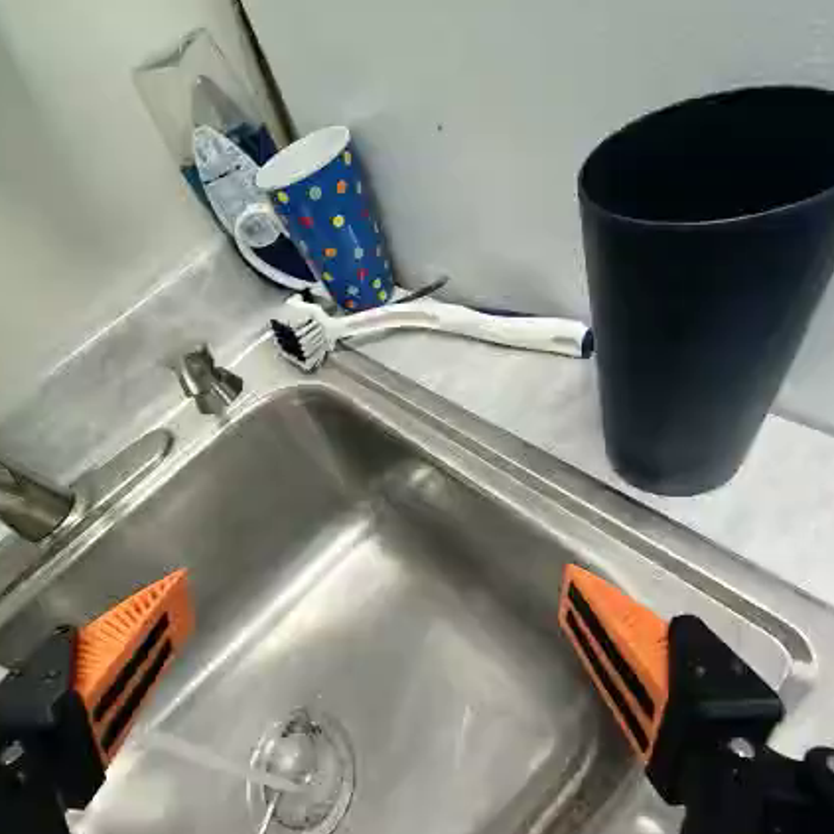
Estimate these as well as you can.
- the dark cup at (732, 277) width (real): 3.6 inches
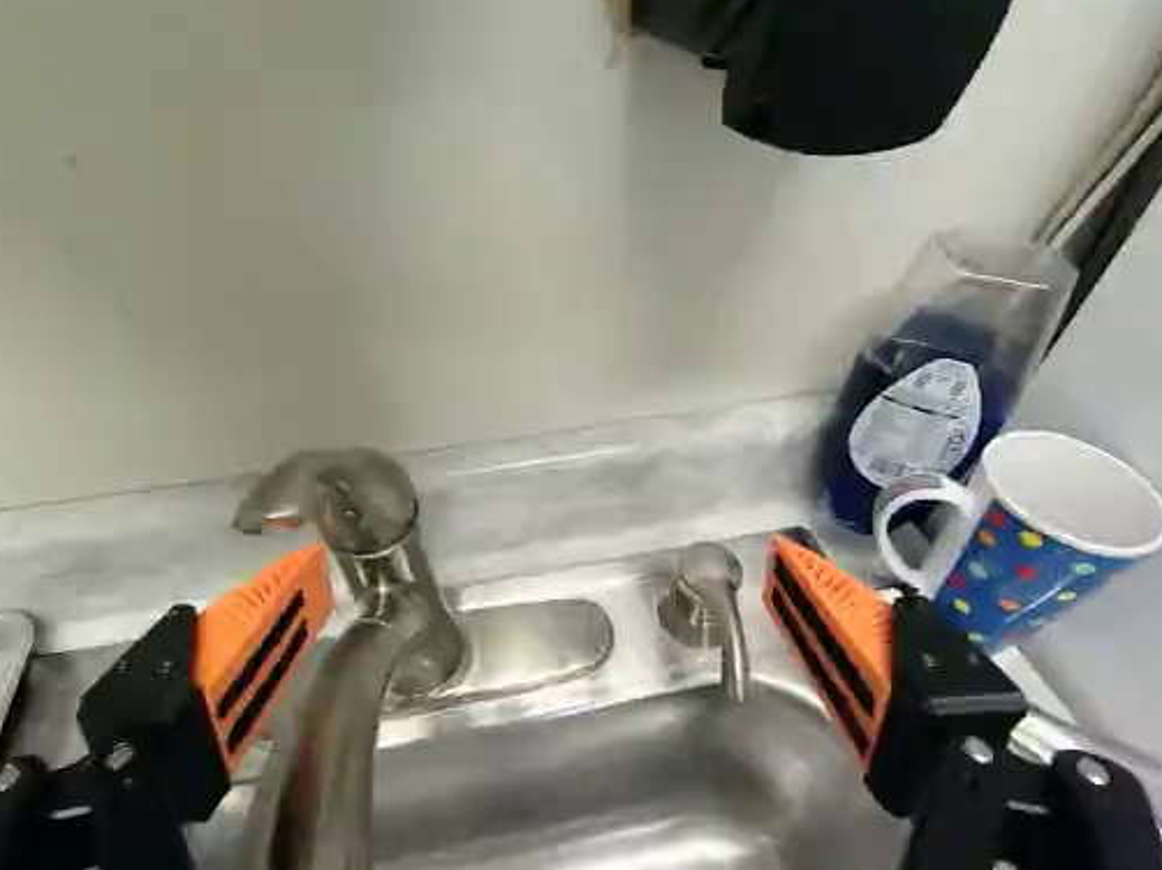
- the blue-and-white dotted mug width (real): 3.6 inches
